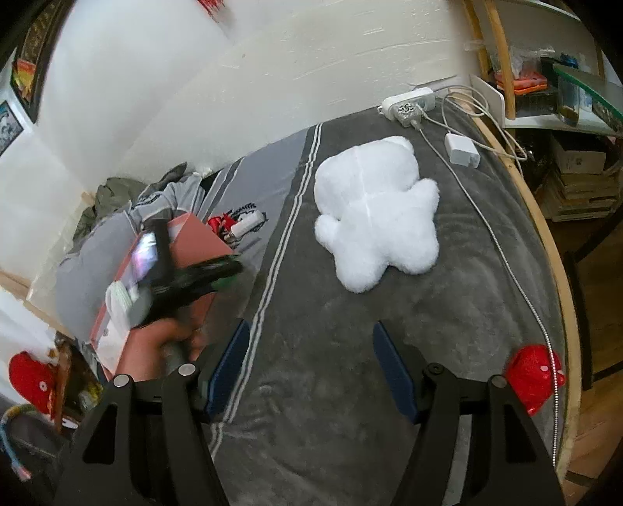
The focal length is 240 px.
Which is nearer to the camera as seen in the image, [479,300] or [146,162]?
[479,300]

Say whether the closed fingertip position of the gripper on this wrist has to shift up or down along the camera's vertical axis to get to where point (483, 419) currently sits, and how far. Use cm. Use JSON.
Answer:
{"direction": "down", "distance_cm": 2.2}

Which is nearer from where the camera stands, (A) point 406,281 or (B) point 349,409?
(B) point 349,409

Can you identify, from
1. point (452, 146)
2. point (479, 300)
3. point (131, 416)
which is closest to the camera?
point (131, 416)

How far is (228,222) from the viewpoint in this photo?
0.507 m

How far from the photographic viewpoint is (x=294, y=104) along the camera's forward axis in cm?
60.4

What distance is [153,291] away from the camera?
18.5 cm

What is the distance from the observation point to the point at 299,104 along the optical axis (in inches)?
23.69

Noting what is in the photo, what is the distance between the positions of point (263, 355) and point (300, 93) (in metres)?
0.660

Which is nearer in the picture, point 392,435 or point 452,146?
point 392,435

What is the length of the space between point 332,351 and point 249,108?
71.7 cm

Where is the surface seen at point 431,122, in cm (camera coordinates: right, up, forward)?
(25.1, 27.3, 38.3)

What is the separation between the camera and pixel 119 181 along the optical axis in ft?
3.008

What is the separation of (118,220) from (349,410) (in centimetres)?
69.9

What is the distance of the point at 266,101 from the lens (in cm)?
60.3

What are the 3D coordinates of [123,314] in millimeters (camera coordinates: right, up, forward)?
(-326, -101, 323)

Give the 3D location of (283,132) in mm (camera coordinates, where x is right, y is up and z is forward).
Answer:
(-79, 402, 694)

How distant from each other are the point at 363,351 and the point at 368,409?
2.49 inches

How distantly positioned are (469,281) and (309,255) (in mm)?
225

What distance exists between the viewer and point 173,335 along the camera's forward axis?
20.6cm

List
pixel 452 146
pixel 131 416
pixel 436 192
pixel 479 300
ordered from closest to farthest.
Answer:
pixel 131 416
pixel 479 300
pixel 436 192
pixel 452 146

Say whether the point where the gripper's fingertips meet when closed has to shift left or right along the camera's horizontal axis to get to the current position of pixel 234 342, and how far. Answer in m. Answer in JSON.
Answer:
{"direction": "left", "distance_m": 0.034}

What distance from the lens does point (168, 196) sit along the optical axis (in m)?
0.649

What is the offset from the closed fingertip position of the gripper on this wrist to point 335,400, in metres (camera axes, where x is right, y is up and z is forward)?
(0.027, -0.114, 0.088)

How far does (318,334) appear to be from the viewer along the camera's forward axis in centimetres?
27.4

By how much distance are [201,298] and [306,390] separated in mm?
260

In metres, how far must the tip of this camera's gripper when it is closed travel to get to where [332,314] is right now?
0.157
